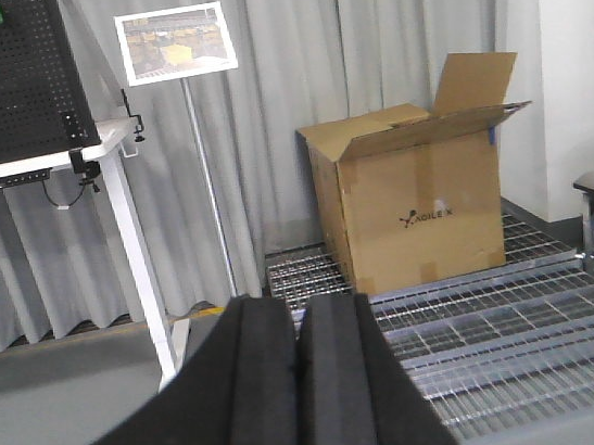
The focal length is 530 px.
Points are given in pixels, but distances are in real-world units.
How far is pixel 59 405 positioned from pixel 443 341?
1229 millimetres

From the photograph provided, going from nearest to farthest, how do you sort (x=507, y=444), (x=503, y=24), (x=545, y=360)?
(x=507, y=444) < (x=545, y=360) < (x=503, y=24)

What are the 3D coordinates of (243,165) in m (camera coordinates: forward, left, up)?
(2.068, 0.206, 0.221)

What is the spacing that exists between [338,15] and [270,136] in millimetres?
524

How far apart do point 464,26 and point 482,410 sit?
134.8cm

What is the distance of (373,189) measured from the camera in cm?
154.2

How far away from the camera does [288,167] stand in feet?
7.137

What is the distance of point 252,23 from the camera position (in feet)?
6.399

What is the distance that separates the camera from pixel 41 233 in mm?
2017

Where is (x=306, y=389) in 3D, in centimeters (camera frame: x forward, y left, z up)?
(8.5, -0.2, -2.6)

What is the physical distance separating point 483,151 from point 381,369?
5.230 feet

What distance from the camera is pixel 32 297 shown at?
6.865ft

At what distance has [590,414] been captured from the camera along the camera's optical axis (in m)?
1.373

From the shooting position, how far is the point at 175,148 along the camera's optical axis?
1987mm

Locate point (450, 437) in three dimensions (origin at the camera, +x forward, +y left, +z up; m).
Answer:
(0.076, -0.021, -0.030)

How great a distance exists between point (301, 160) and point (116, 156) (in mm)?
828

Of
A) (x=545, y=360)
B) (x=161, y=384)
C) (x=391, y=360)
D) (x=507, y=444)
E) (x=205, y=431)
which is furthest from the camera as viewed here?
(x=161, y=384)

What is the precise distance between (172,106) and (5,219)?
741 mm

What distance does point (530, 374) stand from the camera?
151.3 cm

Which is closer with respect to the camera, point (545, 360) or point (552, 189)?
point (545, 360)

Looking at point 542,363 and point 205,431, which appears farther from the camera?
point 542,363

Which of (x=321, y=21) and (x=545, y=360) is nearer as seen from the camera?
(x=545, y=360)

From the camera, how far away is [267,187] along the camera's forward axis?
218.8 centimetres
